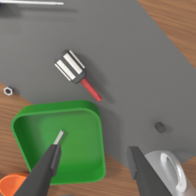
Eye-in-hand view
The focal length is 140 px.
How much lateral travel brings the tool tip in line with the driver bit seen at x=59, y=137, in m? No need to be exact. Maybe 0.06 m to the left.
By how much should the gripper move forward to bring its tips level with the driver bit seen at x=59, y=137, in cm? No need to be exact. I'd say 10 cm.
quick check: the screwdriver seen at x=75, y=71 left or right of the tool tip Confirmed: left.
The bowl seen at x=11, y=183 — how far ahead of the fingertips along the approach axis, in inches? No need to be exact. 4 in or so.
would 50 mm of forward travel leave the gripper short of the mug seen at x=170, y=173 yes
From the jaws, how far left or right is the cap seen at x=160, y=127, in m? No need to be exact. 0.11 m to the right.
